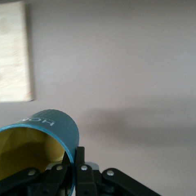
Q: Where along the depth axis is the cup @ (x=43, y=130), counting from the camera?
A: 4.9 inches.
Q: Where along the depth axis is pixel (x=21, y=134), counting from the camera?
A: 7.5 inches.
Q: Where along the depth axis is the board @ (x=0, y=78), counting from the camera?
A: 15.2 inches.
